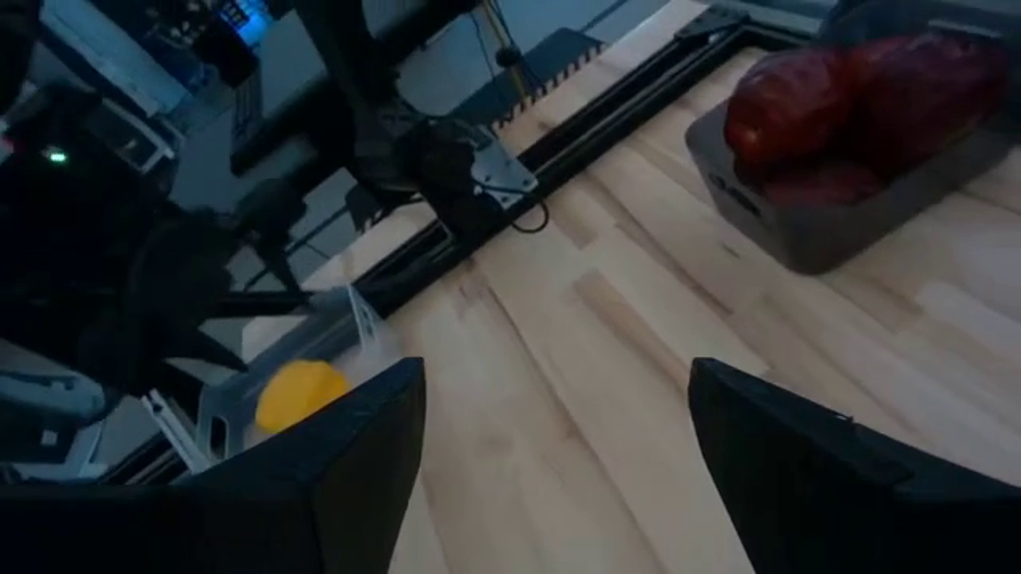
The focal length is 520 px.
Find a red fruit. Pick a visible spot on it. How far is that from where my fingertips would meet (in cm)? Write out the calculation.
Where the fingertips would meet: pixel (564, 379), depth ≈ 10.9 cm
Red fruit: pixel (788, 109), depth ≈ 33.1 cm
Ahead = object depth − fingertip depth = 33.1 − 10.9 = 22.2 cm
Right of the fingertips ≈ 16.6 cm
Down from the fingertips ≈ -13.6 cm
Straight-line distance = √(ahead² + right² + down²) = √(22.2² + 16.6² + (-13.6)²) = 30.9 cm
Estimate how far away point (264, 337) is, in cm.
65.8
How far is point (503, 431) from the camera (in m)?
0.429
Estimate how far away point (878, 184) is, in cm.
33.9
